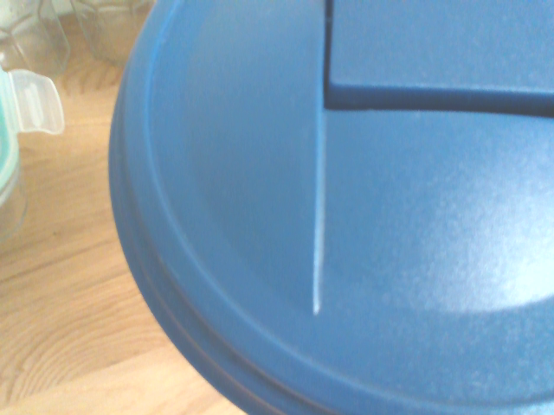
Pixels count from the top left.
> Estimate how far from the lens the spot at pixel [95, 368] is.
28.7 cm.
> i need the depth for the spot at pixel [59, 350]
About 29.1 cm from the camera.
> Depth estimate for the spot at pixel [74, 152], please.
Looks like 35.1 cm.
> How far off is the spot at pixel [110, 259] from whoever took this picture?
It's 31.7 cm away.
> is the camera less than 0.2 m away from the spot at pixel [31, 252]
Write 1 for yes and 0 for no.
0
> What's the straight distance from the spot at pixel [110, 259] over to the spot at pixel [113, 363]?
Around 6.2 cm, point to point.
